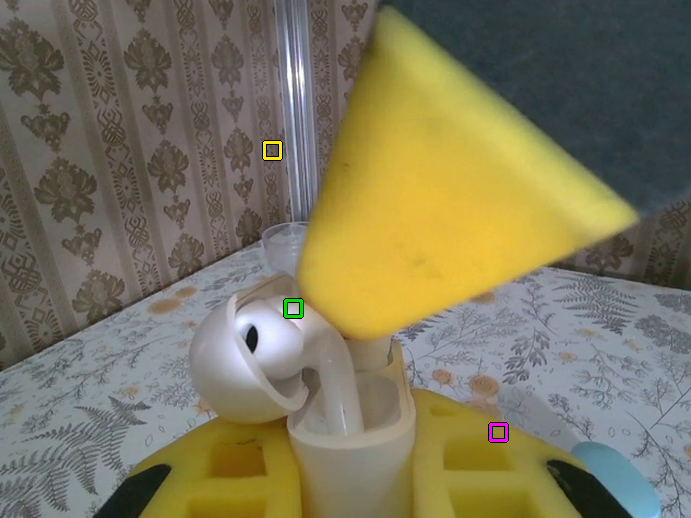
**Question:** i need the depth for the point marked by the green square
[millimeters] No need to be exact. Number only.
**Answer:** 63

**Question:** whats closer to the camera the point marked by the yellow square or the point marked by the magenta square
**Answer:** point marked by the magenta square

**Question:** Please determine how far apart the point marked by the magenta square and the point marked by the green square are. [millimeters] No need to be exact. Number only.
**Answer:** 40

